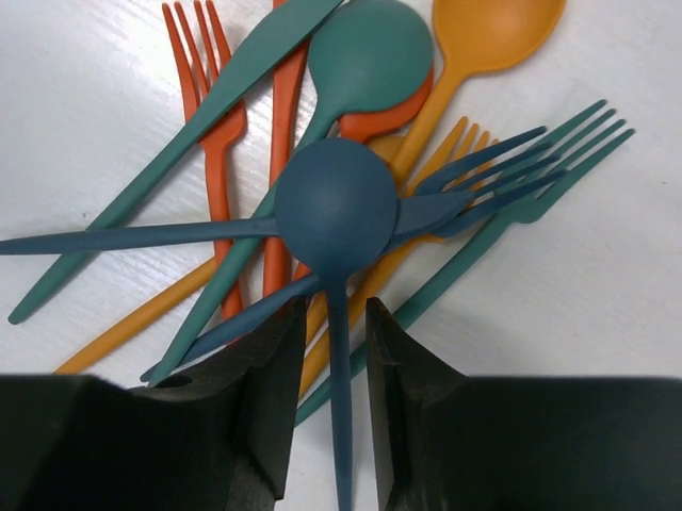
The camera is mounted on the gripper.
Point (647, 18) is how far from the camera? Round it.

14 centimetres

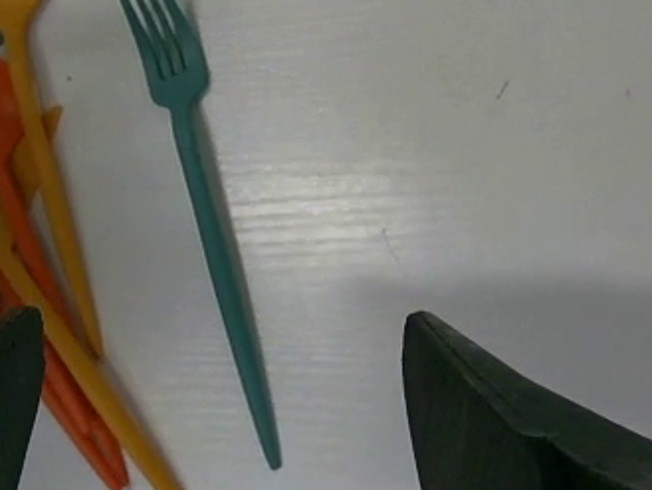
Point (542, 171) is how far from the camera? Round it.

24 centimetres

